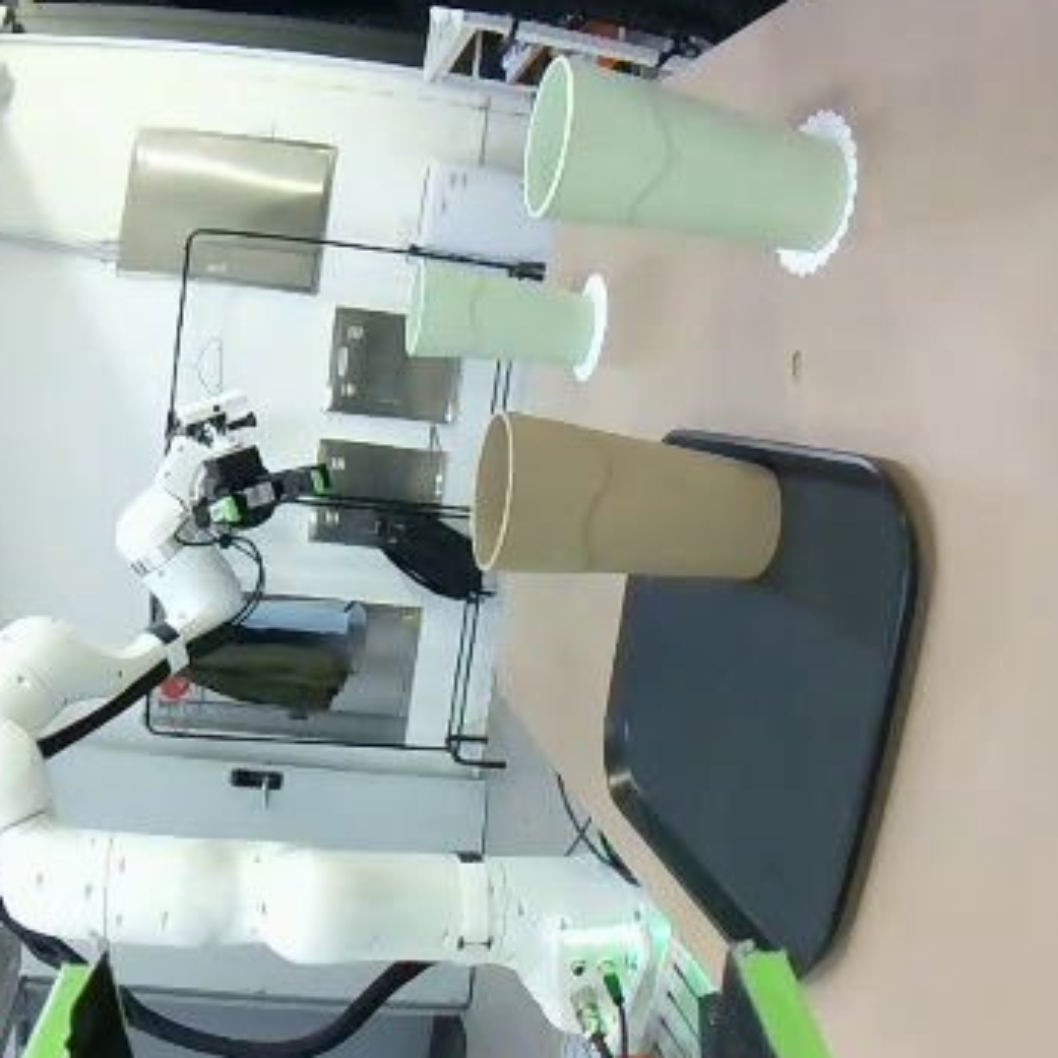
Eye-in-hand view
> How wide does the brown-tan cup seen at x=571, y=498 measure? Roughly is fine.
7 centimeters.
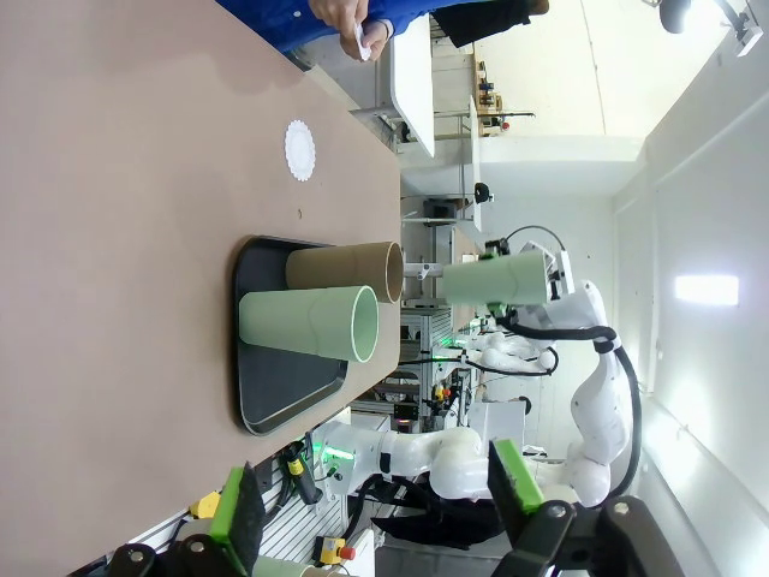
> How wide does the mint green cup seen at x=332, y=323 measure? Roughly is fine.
7 centimeters.
